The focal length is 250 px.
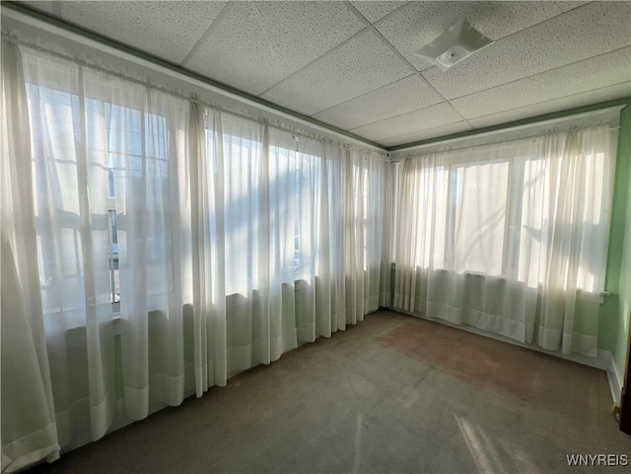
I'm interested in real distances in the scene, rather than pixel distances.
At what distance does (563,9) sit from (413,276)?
9.43 ft

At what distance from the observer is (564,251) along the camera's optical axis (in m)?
2.49

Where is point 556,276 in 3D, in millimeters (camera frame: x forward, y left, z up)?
(2531, -2427, -402)

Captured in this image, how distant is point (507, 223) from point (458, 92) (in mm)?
1604

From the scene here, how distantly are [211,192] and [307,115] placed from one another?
135 cm

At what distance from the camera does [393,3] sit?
124 centimetres

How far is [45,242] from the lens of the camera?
139cm

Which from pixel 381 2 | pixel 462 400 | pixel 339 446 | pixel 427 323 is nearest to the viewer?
pixel 381 2

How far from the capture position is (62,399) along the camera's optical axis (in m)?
1.48

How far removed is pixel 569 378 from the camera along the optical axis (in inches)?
89.1

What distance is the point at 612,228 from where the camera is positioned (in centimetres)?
232

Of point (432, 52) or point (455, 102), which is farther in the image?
point (455, 102)

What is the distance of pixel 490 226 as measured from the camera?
116 inches

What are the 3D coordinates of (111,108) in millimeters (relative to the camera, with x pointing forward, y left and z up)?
(1565, 1268, 801)

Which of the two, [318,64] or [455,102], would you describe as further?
[455,102]

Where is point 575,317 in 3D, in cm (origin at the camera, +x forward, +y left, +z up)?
(249, -258, -80)

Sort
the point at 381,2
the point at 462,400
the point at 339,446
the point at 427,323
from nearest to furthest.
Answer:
the point at 381,2, the point at 339,446, the point at 462,400, the point at 427,323

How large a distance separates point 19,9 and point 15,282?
139cm

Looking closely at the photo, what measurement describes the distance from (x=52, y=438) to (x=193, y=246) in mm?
1274

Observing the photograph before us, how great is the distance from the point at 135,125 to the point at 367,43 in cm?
156

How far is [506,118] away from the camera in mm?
2652

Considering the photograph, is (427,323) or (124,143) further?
(427,323)

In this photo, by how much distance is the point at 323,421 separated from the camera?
178 cm
